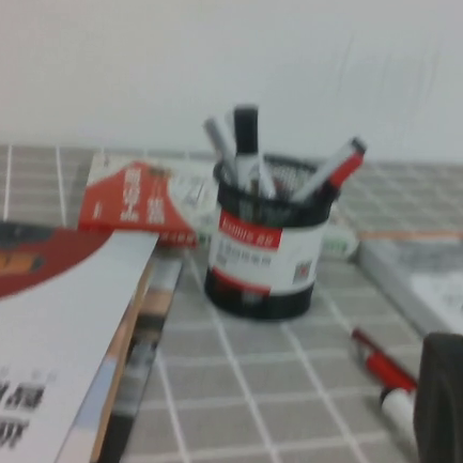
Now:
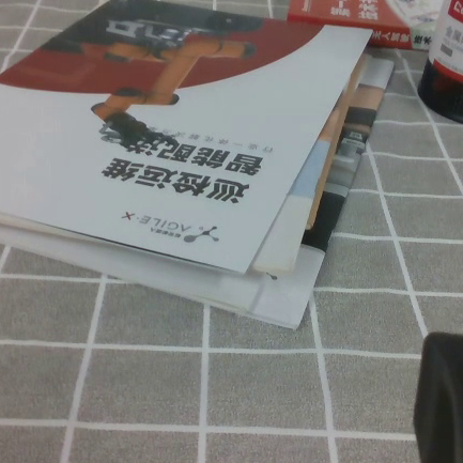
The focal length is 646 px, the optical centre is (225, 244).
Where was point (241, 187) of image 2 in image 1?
[20, 426]
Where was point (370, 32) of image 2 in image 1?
[157, 237]
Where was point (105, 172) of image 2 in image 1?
out of view
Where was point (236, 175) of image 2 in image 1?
[16, 412]
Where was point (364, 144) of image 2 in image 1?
[153, 352]
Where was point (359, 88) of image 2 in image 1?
[149, 292]
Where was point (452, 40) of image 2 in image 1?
[225, 252]
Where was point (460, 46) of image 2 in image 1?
[231, 257]
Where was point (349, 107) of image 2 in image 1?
[137, 315]
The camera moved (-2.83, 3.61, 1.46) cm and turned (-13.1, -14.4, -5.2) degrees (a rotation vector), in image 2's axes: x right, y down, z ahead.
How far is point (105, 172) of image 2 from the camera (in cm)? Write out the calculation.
Match in image 1: out of view, so can't triangulate
Depth by eye ≈ 35.0 cm
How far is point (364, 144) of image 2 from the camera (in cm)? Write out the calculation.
Match in image 1: (153, 352)
Lens distortion: small
Without the rotation = (153, 352) rotated by (13.1, 14.4, 5.2) degrees = (314, 203)
Shift in y = 203 - 144 = 59 px
Pixels from centre = 203 - 244 = -41 px
Depth = (focal length × move down - pixels from centre × move ahead) / shift = (646 × 3.61 - (-41) × 1.46) / 59 = (2332.06 - (-59.86)) / 59 = 2391.92 / 59 = 40.5 cm
